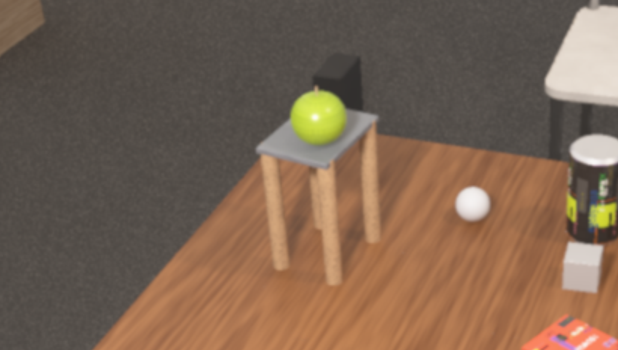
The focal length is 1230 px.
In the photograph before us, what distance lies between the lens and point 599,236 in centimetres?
146.4

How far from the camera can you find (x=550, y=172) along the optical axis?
1.629 m

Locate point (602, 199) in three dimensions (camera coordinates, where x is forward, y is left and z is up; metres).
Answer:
(1.437, -0.345, -0.029)

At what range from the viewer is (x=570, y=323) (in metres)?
1.313

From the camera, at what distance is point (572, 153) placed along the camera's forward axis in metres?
1.438

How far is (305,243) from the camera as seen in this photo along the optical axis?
1.530 metres

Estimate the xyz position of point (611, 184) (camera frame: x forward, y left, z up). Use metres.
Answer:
(1.428, -0.353, -0.011)

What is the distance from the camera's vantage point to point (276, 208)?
1.441m

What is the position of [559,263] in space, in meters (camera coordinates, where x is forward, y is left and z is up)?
(1.454, -0.299, -0.105)

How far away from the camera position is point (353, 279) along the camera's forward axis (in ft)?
4.781

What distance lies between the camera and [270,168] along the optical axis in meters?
1.412

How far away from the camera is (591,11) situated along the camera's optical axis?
2.772 metres
